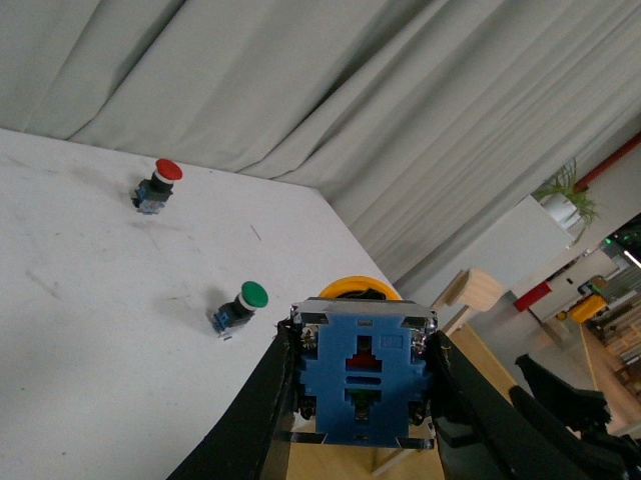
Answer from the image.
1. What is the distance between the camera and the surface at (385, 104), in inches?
About 33.4 inches
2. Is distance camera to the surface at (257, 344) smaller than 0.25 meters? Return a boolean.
False
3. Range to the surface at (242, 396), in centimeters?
About 7.4 centimeters
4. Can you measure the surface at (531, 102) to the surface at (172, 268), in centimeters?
About 115.2 centimeters
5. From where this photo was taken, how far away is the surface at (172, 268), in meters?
About 0.522 meters
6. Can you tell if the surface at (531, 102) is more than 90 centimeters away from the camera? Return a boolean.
True
